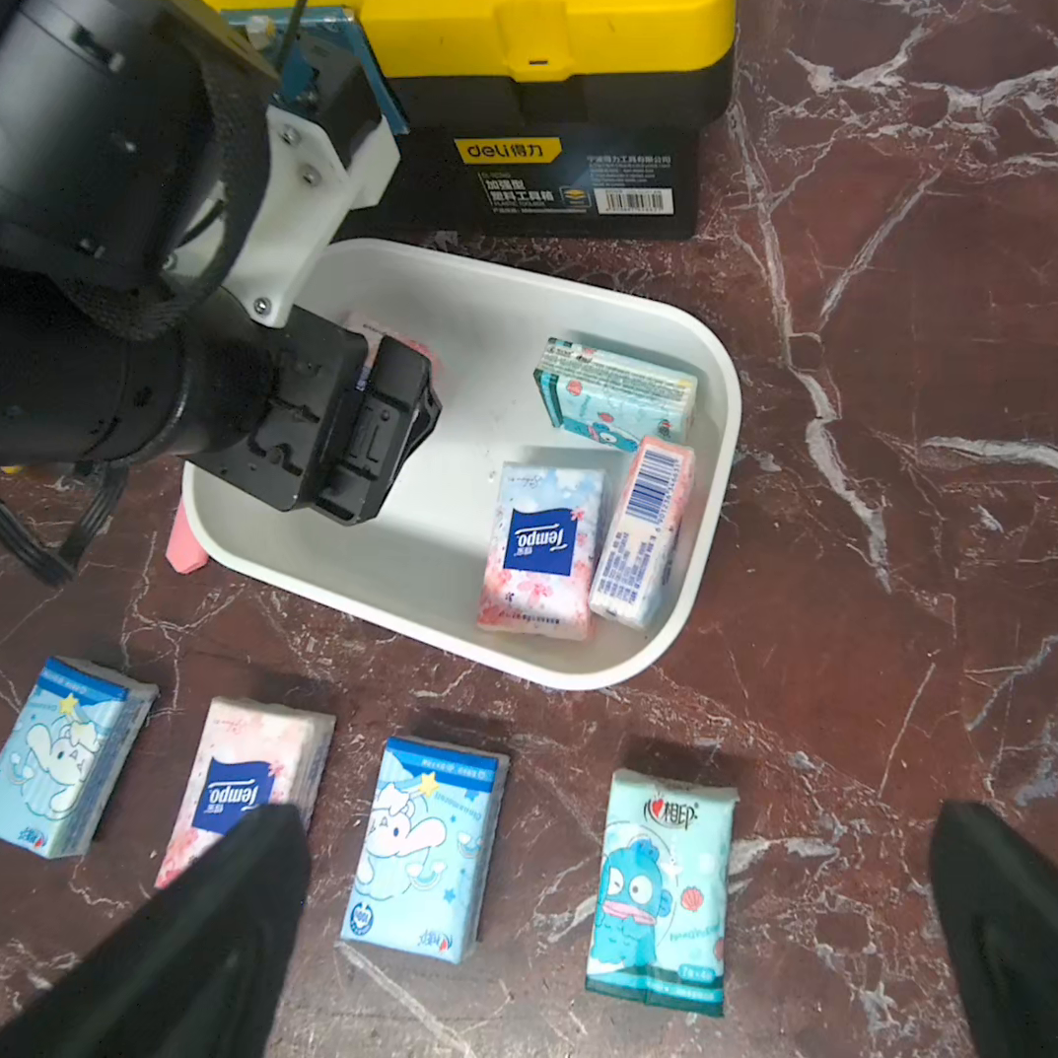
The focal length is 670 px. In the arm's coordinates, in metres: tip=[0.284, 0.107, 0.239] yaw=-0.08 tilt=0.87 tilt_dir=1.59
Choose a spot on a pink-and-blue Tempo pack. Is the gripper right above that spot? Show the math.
Pink-and-blue Tempo pack: at (545, 547)
Going straight down, the gripper lands at: (670, 785)
Gap right in the picture ≈ -0.056 m
Gap up in the picture ≈ 0.093 m
Picture right, in the arm's axes = (cos(yaw), sin(yaw)) = (cos(-0.08), sin(-0.08)) = (0.997, -0.080)
Picture up, in the arm's axes = (-sin(yaw), cos(yaw)) = (0.080, 0.997)
Move = gap right × picture right + gap up × picture up = -0.056 × (0.997, -0.080) + 0.093 × (0.080, 0.997) = (-0.048, 0.097) m
New position = tip + move = (0.284, 0.107) + (-0.048, 0.097) = (0.236, 0.204) m
Distance to move = √((-0.048)² + 0.097²) = 0.108 m
Lined up (within 0.02 m)? 0.108 ≥ 0.02, so no
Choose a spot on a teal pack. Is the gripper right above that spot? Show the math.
Teal pack: at (612, 390)
Going straight down, the gripper lands at: (670, 785)
Gap right in the picture ≈ -0.022 m
Gap up in the picture ≈ 0.155 m
Picture right, in the arm's axes = (cos(yaw), sin(yaw)) = (cos(-0.08), sin(-0.08)) = (0.997, -0.080)
Picture up, in the arm's axes = (-sin(yaw), cos(yaw)) = (0.080, 0.997)
Move = gap right × picture right + gap up × picture up = -0.022 × (0.997, -0.080) + 0.155 × (0.080, 0.997) = (-0.010, 0.156) m
New position = tip + move = (0.284, 0.107) + (-0.010, 0.156) = (0.274, 0.263) m
Distance to move = √((-0.010)² + 0.156²) = 0.156 m
Lined up (within 0.02 m)? 0.156 ≥ 0.02, so no
